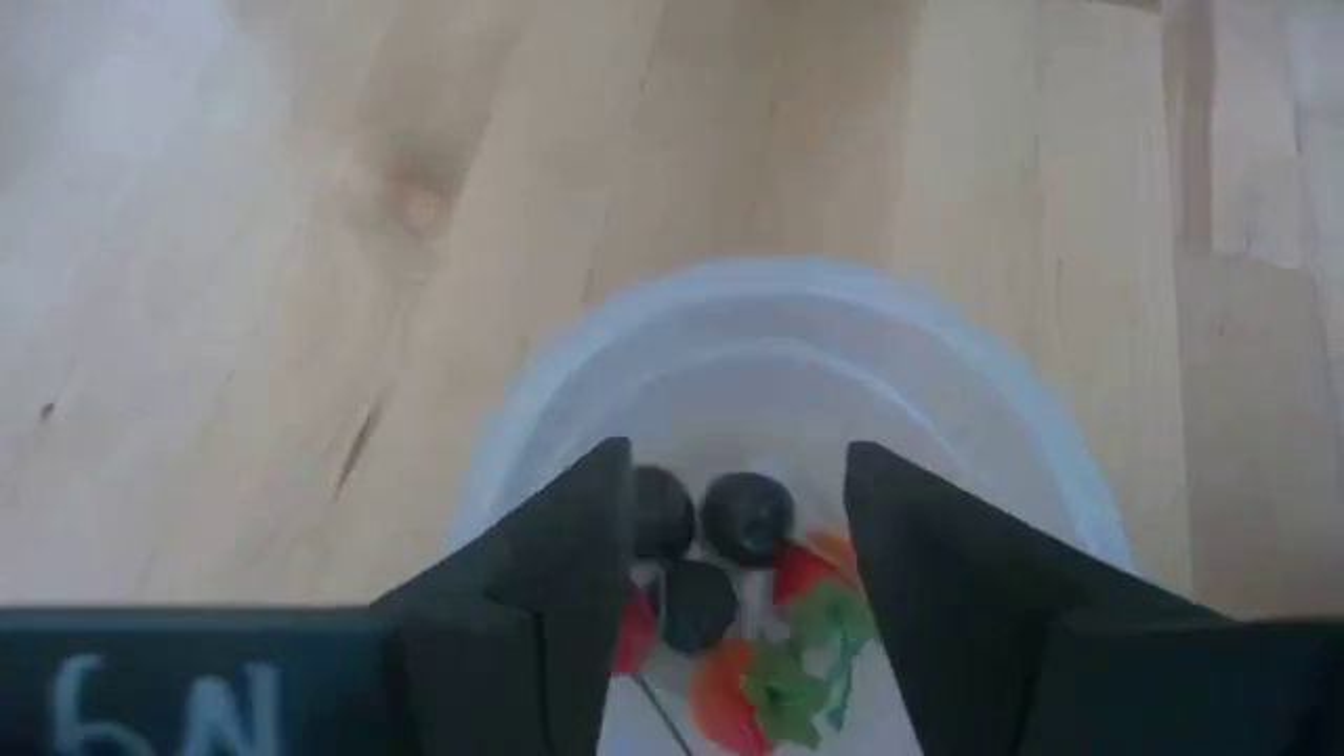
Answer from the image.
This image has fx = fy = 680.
The estimated width of the dark berry at [698, 607] is seventeen millimetres.
